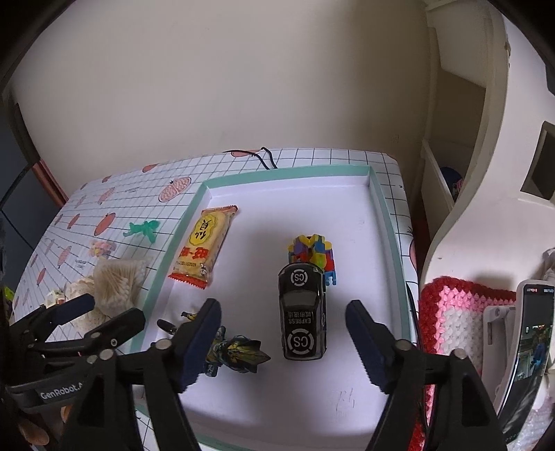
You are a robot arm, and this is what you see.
**Question:** Which one's further back, the point at (107, 223) or the point at (330, 228)?
**Answer:** The point at (107, 223)

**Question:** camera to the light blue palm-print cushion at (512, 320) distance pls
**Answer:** This photo doesn't show any light blue palm-print cushion.

**Question:** The yellow snack packet at (205, 246) is how far from the camera?
**Answer:** 209 mm

